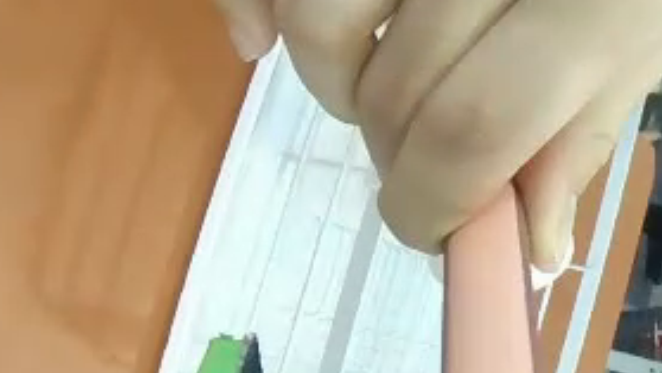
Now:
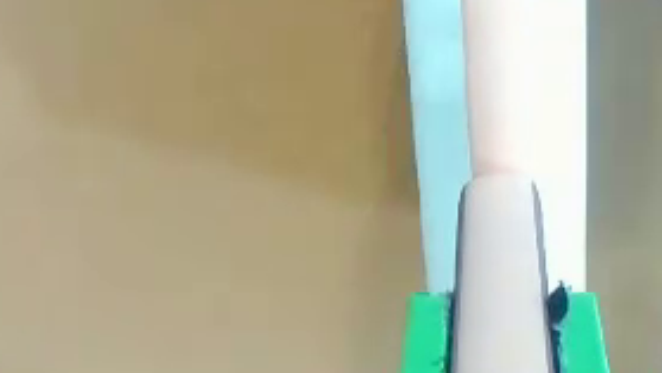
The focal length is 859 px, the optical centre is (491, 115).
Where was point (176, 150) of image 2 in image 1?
[82, 127]
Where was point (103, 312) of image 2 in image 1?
out of view
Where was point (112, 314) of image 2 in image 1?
[0, 282]
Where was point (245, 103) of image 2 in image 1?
[152, 91]
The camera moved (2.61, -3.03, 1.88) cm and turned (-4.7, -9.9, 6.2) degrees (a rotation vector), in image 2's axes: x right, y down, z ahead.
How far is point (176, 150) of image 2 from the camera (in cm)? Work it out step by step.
In image 1: (82, 127)
Lens distortion: too large to triangulate
Estimated depth ≈ 45.0 cm
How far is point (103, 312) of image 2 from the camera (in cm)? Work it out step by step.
In image 1: out of view, so can't triangulate
Estimated depth ≈ 41.9 cm
